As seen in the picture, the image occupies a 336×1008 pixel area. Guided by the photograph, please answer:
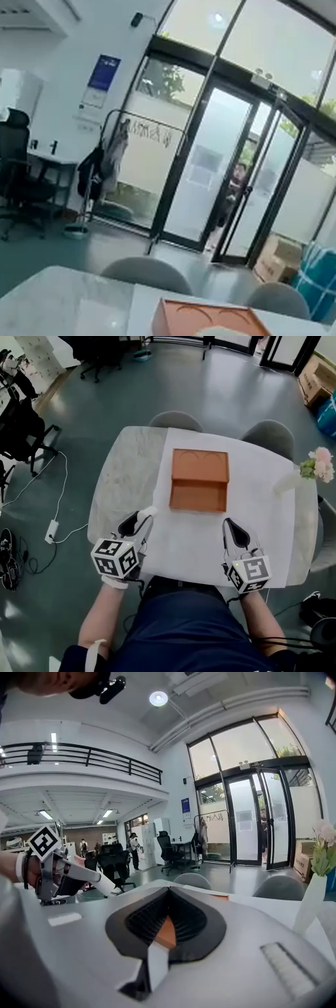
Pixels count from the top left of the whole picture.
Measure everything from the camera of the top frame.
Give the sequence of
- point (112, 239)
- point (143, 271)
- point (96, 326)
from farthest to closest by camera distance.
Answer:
point (112, 239) → point (143, 271) → point (96, 326)

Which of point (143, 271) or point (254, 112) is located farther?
point (254, 112)

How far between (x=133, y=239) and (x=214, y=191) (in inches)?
48.47

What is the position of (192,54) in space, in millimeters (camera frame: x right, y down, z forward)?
(271, -1488, 2775)

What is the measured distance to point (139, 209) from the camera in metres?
2.872

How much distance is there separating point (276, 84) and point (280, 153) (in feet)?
3.152

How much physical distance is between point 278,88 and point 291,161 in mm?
1020

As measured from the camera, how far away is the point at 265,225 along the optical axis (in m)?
2.696

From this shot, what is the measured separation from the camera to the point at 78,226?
223.4 centimetres

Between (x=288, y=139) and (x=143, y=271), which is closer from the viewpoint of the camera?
(x=143, y=271)

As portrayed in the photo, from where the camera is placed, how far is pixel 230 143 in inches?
110.54

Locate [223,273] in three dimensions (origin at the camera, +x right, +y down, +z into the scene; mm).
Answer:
(674, 1295, 2354)

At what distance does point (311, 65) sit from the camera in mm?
2706

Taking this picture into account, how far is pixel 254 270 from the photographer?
8.504 feet

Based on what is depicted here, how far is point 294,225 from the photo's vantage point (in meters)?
2.688

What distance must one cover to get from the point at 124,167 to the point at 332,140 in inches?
117.22

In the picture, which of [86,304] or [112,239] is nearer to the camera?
[86,304]

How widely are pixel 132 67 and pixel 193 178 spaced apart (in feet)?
5.172

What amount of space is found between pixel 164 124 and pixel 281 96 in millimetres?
1581

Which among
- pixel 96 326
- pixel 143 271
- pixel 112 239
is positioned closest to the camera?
pixel 96 326

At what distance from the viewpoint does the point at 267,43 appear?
2755 mm

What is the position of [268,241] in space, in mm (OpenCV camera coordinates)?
(1364, 966, 2543)

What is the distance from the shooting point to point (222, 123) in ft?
9.242
